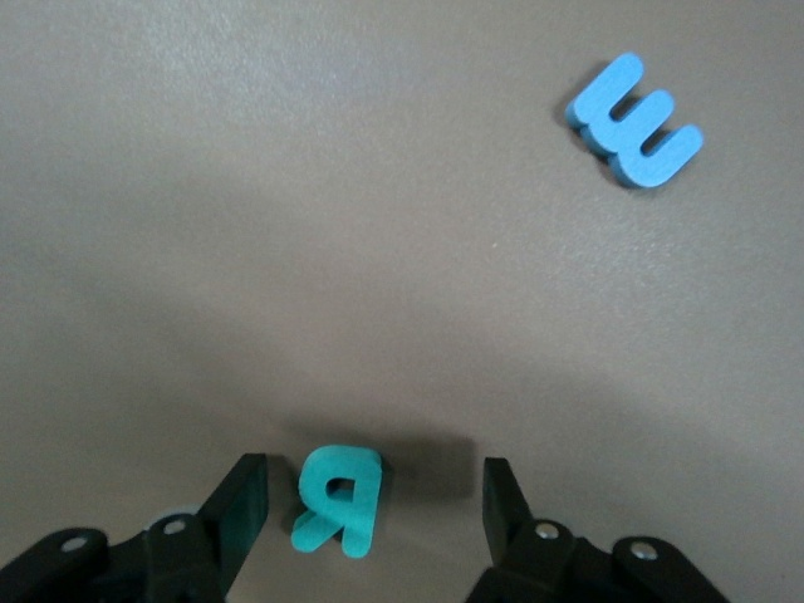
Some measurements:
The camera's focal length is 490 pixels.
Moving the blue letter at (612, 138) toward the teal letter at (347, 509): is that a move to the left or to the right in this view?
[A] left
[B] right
[A]
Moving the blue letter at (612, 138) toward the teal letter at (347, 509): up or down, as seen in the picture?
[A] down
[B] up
[A]
